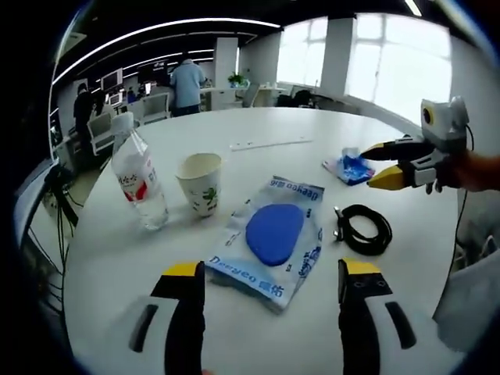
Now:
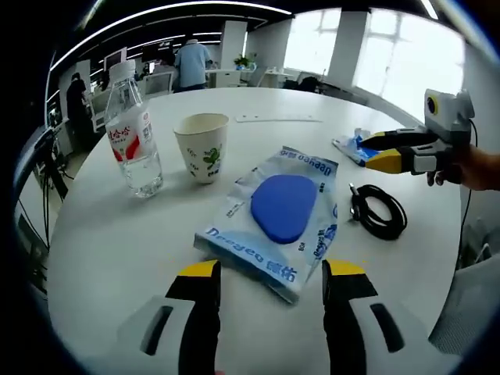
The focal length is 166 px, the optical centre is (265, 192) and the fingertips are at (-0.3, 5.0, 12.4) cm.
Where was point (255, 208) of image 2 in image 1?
[249, 237]
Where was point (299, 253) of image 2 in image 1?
[286, 273]
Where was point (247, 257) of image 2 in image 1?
[242, 279]
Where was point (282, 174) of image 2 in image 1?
[272, 204]
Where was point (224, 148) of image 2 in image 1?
[220, 184]
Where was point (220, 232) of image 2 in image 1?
[221, 259]
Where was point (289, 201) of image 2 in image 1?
[278, 229]
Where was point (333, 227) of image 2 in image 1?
[318, 249]
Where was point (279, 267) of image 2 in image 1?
[269, 286]
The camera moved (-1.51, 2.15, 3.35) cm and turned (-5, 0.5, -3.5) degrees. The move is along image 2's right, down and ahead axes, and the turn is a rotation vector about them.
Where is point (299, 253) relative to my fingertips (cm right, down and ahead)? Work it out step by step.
Same point in image 1: (286, 273)
Lens distortion: small
With the camera's turn undone = (286, 273) rotated by (5, -0.5, 3.5) degrees = (279, 257)
Disparity in x = 279 - 299 = -20 px
Pixels from centre = 279 - 265 = 14 px
Depth = (focal length * move right - pixels from centre * move ahead) / disparity = (166 * (-1.51) - 14 * 3.35) / (-20) = (-250.66 - 46.9) / (-20) = -297.56 / (-20) = 14.9 cm
Right of the camera ~ 3.3 cm
Down from the camera ~ 5.8 cm
From the fingertips = (right, down, depth) - fingertips = (3.3, 5.8, 14.9) - (-0.3, 5.0, 12.4) = (3.6, 0.8, 2.5) cm
Is that point where the fingertips would close? no
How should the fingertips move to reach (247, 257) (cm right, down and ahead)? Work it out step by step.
Same point in image 1: (242, 279)
Lens distortion: too large to triangulate
Depth ~ 12.7 cm
Right of the camera ~ -1.5 cm
Down from the camera ~ 5.3 cm
From the fingertips = (right, down, depth) - fingertips = (-1.5, 5.3, 12.7) - (-0.3, 5.0, 12.4) = (-1.2, 0.3, 0.3) cm
Is that point where the fingertips would close? yes
